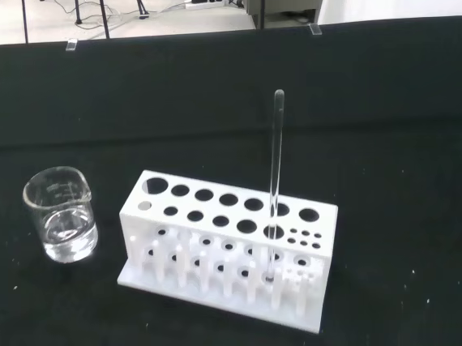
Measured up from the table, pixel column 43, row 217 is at 0.075m.
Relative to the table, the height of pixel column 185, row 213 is 0.088m.
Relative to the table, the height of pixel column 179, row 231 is 0.076m.
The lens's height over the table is 0.488m.
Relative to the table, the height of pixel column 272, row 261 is 0.047m.
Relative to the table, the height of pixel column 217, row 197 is 0.089m.
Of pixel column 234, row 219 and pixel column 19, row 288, pixel column 19, row 288 is lower.
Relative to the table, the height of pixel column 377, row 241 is 0.000m.
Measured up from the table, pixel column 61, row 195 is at 0.059m.
